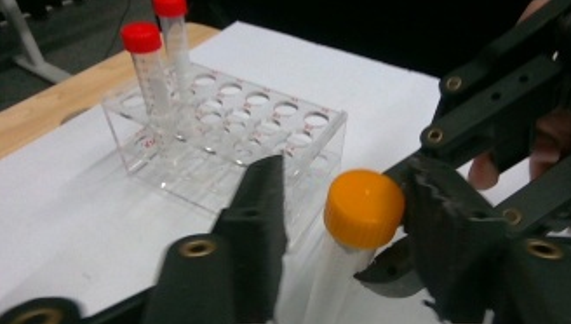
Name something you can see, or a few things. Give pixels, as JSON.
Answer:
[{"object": "clear rack", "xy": [228, 143]}]

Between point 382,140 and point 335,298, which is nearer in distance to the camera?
point 335,298

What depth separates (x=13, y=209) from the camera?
0.957 feet

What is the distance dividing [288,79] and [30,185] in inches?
10.43

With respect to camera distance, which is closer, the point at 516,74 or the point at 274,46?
the point at 516,74

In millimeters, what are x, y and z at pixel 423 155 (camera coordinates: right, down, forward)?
(51, -2, 136)

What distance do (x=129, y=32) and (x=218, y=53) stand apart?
10.38 inches

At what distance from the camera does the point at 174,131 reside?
0.253 meters

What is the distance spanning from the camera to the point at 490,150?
14.5cm

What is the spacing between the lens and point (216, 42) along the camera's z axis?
50.3cm

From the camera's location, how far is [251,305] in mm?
82

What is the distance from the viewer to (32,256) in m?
0.262

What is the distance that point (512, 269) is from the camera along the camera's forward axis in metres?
0.062

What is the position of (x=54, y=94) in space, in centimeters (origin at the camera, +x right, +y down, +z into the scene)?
(-25.5, -7.4, 43.9)

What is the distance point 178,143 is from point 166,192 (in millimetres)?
66

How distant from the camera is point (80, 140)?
1.156 feet

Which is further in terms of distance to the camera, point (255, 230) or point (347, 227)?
point (347, 227)

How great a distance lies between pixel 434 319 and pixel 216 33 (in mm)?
480
